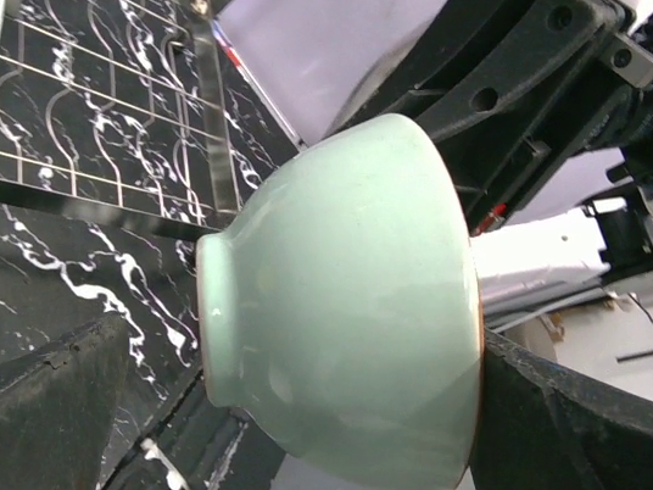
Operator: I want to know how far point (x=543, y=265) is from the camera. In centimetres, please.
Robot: 51.6 cm
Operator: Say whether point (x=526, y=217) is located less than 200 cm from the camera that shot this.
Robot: Yes
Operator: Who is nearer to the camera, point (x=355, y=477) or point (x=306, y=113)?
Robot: Point (x=355, y=477)
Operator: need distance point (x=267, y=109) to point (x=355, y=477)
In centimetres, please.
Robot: 62.0 cm
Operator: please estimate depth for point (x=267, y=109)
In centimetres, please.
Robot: 69.7 cm
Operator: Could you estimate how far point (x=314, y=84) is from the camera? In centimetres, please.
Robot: 73.6 cm
